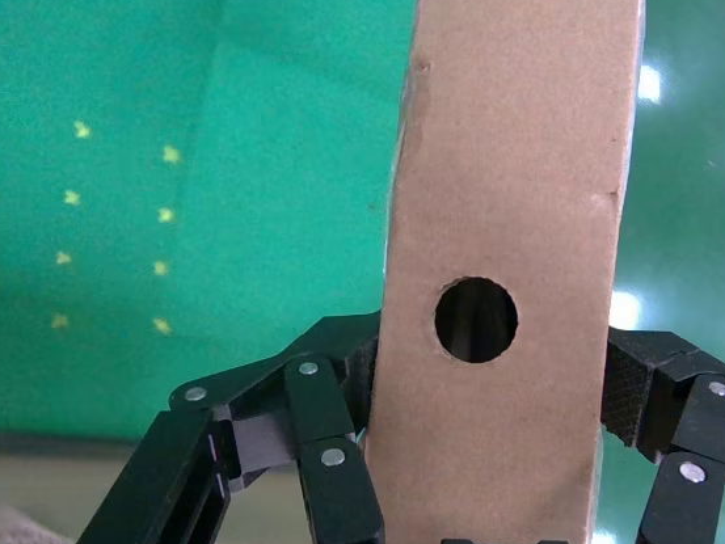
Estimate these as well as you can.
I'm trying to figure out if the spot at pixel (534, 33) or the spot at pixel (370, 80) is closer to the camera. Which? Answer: the spot at pixel (534, 33)
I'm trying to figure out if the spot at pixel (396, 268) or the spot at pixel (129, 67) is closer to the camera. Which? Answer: the spot at pixel (396, 268)
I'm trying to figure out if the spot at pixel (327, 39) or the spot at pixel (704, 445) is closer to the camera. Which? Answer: the spot at pixel (704, 445)
